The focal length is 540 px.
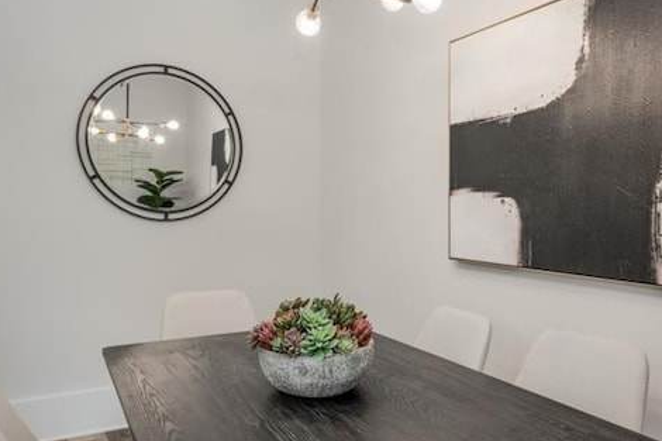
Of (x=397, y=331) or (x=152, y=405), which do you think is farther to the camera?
(x=397, y=331)

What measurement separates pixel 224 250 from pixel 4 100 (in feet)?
4.56

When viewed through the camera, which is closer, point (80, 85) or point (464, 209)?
point (464, 209)

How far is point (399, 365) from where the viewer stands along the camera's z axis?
170cm

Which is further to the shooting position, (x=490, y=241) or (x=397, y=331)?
(x=397, y=331)

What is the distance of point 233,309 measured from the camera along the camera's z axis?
2.50 metres

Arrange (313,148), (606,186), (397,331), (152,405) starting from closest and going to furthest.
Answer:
(152,405) → (606,186) → (397,331) → (313,148)

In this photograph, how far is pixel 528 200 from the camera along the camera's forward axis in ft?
6.68

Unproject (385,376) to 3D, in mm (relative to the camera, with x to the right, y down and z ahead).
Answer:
(163, 467, 1594)

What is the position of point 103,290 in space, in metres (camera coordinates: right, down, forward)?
(-1.28, 0.40, 3.13)

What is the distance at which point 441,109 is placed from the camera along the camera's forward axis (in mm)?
2573

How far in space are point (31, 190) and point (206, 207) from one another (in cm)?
91

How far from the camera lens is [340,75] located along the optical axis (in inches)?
136

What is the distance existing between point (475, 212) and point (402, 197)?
2.03 ft

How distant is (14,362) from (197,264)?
1057mm

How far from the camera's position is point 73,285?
3063 mm

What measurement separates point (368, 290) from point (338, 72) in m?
1.41

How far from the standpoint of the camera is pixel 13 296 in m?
2.95

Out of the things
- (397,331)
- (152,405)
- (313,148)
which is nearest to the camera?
(152,405)

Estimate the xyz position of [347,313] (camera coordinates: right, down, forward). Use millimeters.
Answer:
(45, 251, 1449)

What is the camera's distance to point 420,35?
107 inches

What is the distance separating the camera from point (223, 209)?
11.2ft

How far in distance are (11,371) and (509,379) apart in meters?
2.54
